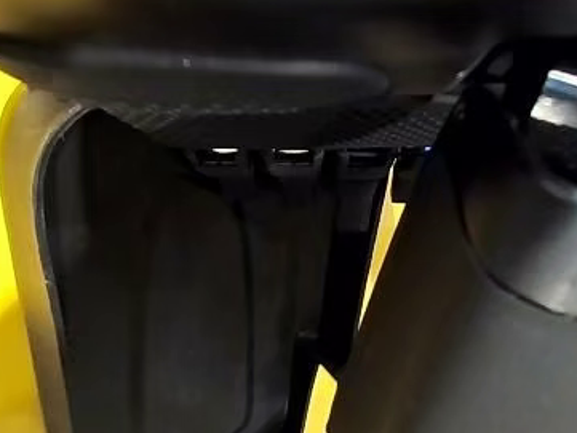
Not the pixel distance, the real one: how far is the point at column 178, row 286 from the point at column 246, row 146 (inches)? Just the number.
2.8
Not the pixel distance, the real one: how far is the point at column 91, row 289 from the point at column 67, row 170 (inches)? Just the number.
1.3
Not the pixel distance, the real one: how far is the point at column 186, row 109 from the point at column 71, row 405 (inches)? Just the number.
4.5
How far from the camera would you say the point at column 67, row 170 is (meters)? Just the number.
0.115
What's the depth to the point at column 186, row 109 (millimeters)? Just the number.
69
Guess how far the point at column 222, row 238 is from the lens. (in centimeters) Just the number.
14.1
